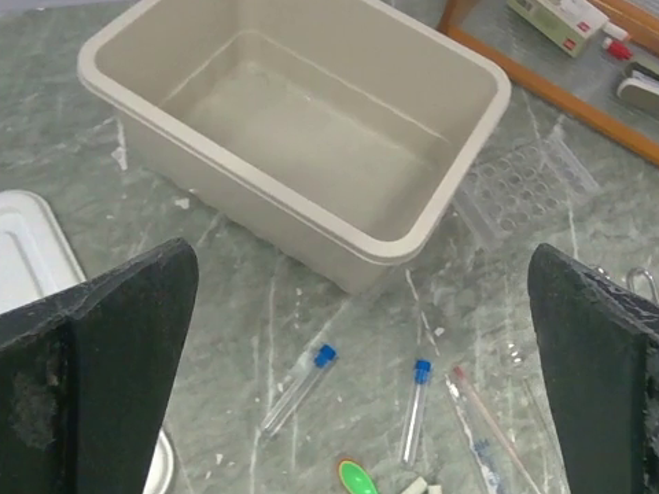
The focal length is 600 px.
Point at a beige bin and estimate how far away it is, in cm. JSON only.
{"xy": [310, 110], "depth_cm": 62.0}
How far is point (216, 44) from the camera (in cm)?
57.9
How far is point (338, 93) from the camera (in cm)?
60.9
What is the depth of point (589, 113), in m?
0.663
